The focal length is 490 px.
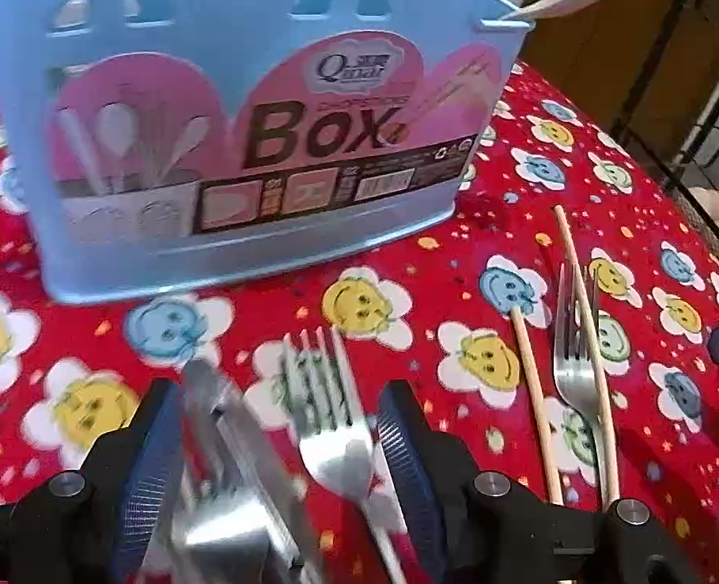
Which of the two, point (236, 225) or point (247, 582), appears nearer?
point (247, 582)

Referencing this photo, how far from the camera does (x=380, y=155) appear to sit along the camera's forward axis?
17.2 cm

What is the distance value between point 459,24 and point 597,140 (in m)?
0.265

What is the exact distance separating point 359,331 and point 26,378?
0.403 ft

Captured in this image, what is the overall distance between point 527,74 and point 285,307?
35.8 centimetres

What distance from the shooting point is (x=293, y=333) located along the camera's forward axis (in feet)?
0.580

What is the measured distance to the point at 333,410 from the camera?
162mm

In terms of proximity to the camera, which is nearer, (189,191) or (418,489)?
(418,489)

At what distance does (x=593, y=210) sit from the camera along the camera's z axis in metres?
0.282

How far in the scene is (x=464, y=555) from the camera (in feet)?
0.221

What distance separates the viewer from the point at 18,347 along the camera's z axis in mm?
142

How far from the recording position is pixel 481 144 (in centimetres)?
29.3

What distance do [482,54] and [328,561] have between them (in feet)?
0.573

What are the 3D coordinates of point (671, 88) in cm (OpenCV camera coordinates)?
(56.9, -34.1, 68.3)

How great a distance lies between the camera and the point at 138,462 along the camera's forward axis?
8.4cm

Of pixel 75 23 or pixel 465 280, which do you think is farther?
pixel 465 280

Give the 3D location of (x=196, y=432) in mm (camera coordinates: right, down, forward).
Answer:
(-50, 45, 144)

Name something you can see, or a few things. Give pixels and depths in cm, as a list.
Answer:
- blue plastic utensil box (232, 78): 11.6 cm
